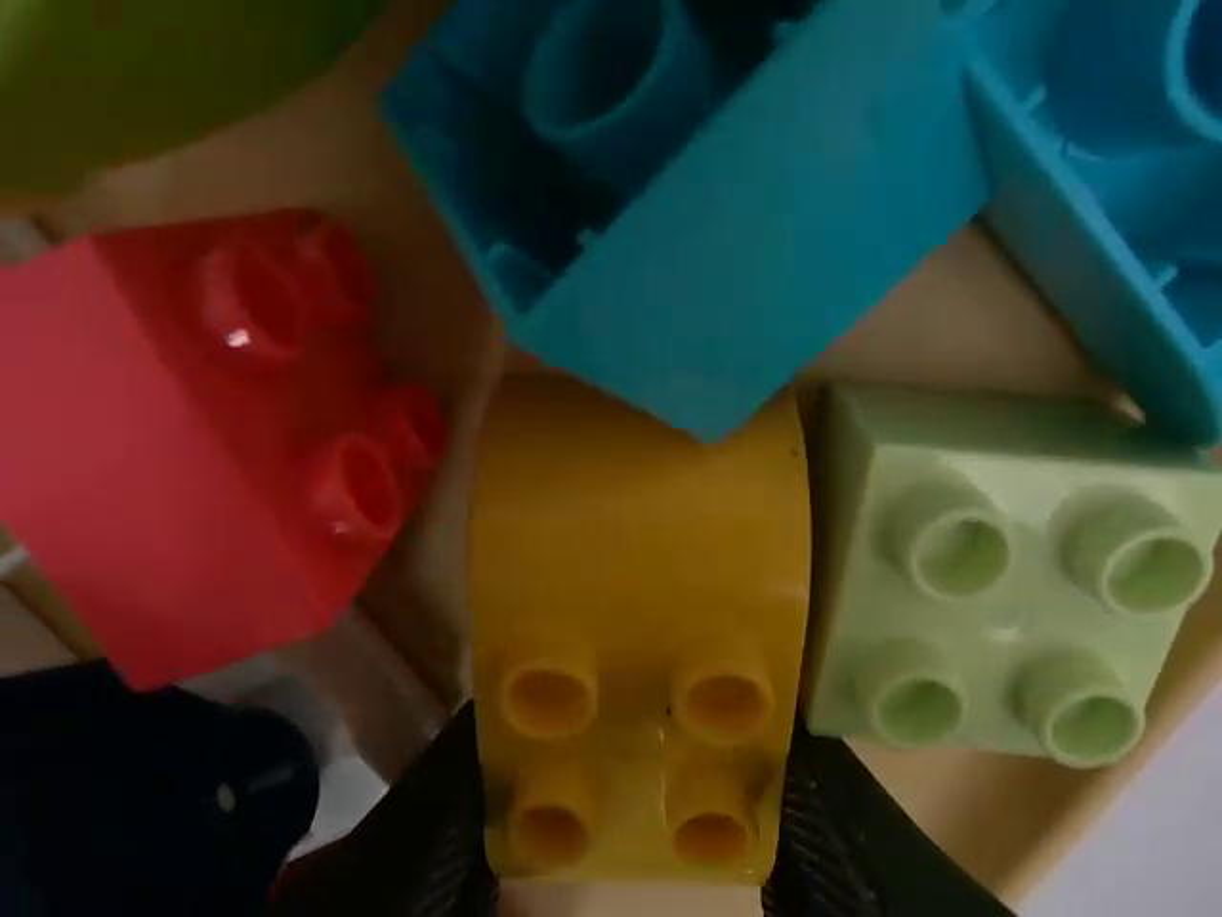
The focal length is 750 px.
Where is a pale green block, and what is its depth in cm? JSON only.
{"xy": [1012, 575], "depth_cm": 6.5}
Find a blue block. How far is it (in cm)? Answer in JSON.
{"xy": [783, 230], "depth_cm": 5.2}
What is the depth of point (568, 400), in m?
0.07
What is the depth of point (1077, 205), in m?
0.05
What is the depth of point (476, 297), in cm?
7.9
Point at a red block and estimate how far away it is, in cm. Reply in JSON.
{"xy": [212, 423], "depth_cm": 5.1}
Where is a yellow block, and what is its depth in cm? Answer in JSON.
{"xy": [640, 612], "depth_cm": 6.4}
